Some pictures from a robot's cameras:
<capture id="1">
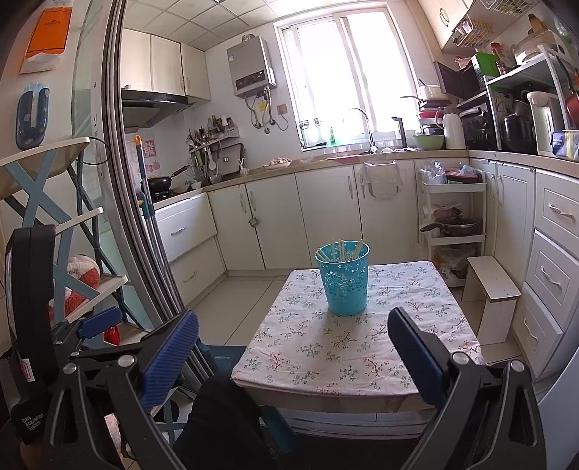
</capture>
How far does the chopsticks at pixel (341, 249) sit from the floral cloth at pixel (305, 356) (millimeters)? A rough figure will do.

A string stretched from the floral cloth at pixel (305, 356) to the chopsticks at pixel (341, 249) would measure 294 millimetres.

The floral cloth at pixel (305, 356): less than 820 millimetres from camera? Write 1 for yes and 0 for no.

1

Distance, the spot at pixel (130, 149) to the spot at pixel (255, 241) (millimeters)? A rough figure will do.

The distance from the spot at pixel (130, 149) to the spot at pixel (255, 241) is 1374 millimetres.

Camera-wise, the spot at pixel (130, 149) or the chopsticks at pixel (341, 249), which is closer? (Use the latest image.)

Of the two, the spot at pixel (130, 149) and the chopsticks at pixel (341, 249), the one nearest the camera is the chopsticks at pixel (341, 249).

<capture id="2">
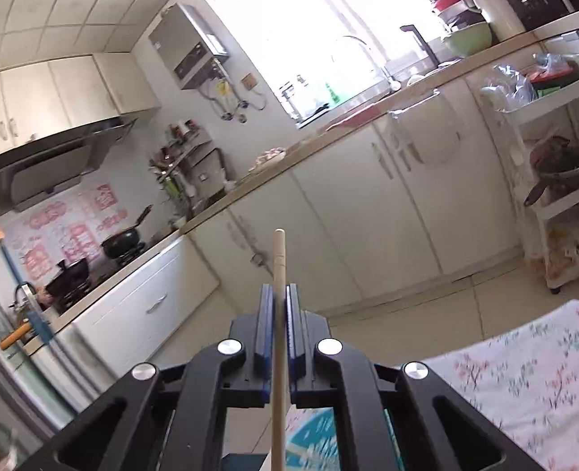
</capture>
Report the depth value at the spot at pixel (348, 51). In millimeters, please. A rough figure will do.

The distance between the camera and the spot at pixel (348, 51) comes out to 1245 millimetres.

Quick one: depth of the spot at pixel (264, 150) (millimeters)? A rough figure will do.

The camera depth at the spot at pixel (264, 150) is 1642 millimetres.

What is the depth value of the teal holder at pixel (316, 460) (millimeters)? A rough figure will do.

Judging by eye, the teal holder at pixel (316, 460) is 180 millimetres from the camera.

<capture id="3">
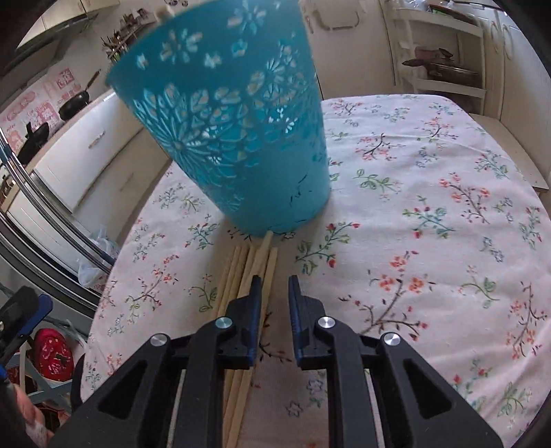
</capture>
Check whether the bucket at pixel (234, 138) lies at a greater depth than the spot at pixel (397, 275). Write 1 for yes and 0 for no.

0

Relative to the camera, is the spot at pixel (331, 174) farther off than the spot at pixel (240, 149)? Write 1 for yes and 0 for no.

1

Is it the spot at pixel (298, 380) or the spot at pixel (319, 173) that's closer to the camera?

Comparing the spot at pixel (298, 380) and the spot at pixel (319, 173), the smaller distance from the camera belongs to the spot at pixel (298, 380).

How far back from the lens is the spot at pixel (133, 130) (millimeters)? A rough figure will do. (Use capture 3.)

In camera coordinates, the spot at pixel (133, 130) has a depth of 998 millimetres.

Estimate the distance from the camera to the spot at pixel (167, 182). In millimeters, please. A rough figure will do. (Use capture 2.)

In camera coordinates, the spot at pixel (167, 182) has a depth of 1832 millimetres.

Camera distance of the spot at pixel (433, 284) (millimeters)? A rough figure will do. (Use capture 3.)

The camera depth at the spot at pixel (433, 284) is 104 millimetres.

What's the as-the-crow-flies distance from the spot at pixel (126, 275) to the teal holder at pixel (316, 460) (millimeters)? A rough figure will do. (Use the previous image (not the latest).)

Going straight from the spot at pixel (126, 275) to the teal holder at pixel (316, 460) covers 1166 millimetres.

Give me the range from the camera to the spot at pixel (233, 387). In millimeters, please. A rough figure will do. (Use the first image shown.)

The depth of the spot at pixel (233, 387) is 410 millimetres.

